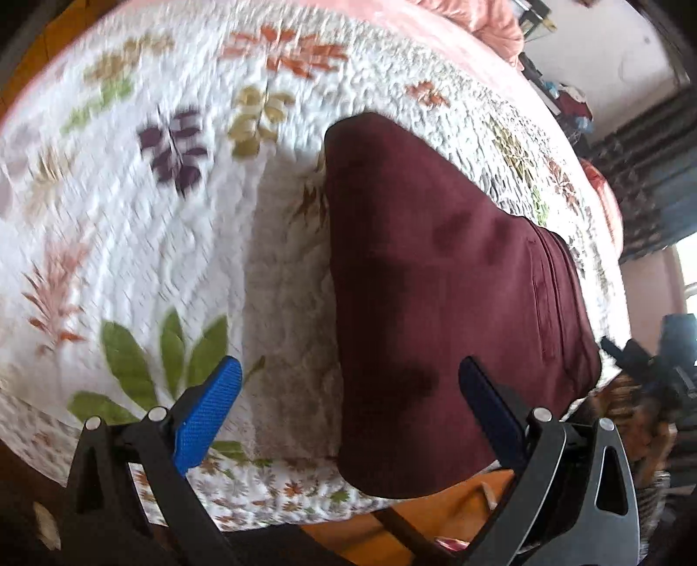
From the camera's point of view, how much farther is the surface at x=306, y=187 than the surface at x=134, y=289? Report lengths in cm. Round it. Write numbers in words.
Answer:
Six centimetres.
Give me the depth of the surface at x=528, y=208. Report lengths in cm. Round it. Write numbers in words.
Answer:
Thirty centimetres.
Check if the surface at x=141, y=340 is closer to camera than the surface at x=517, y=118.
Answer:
Yes.
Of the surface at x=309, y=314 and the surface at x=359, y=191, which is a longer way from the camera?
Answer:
The surface at x=309, y=314.
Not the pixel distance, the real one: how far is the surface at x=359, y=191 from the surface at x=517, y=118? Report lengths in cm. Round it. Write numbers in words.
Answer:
Fifty-seven centimetres.
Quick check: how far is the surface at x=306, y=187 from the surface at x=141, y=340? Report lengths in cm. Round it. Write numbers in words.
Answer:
Fifteen centimetres.
